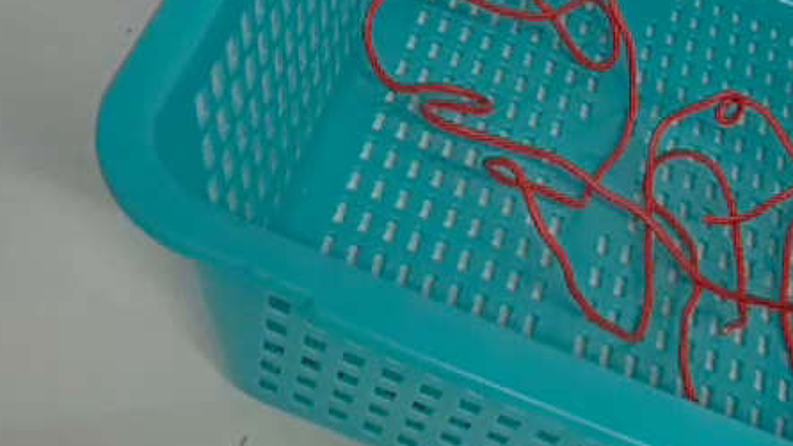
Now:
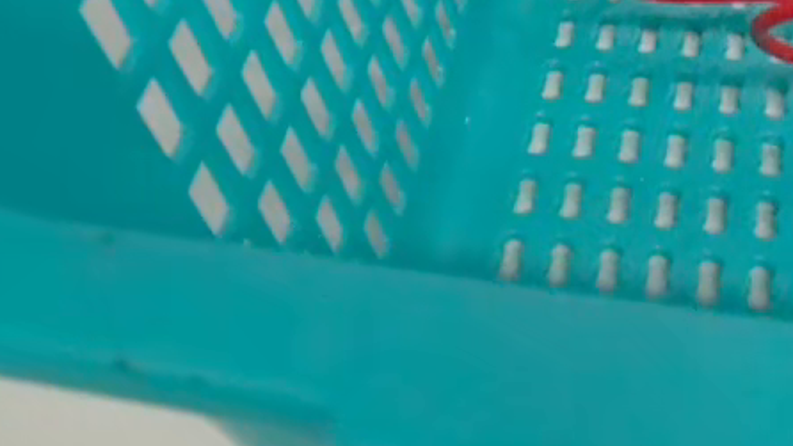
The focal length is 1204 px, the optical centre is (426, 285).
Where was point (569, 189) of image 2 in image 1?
[365, 214]
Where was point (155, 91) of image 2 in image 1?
[208, 128]
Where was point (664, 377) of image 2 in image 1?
[416, 300]
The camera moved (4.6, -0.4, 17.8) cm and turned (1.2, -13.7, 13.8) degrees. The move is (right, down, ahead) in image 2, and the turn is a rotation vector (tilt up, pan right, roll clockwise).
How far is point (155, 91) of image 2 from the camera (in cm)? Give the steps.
Same point in image 1: (208, 128)
Lens distortion: small, but non-square pixels can throw off triangulation
Estimated depth ≈ 14.9 cm
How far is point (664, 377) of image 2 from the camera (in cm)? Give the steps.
Same point in image 1: (416, 300)
Lens distortion: small
With the camera's turn undone = (416, 300) rotated by (-1.2, 13.7, -13.8) degrees = (713, 293)
Disparity in y = 293 − 377 = -84 px
Pixels from centre = 293 − 285 = 8 px
Depth = (focal length × move down − pixels from centre × move ahead) / disparity = (1204 × (-0.4) − 8 × 17.8) / (-84) = (-481.6 − 142.4) / (-84) = -624 / (-84) = 7.4 cm
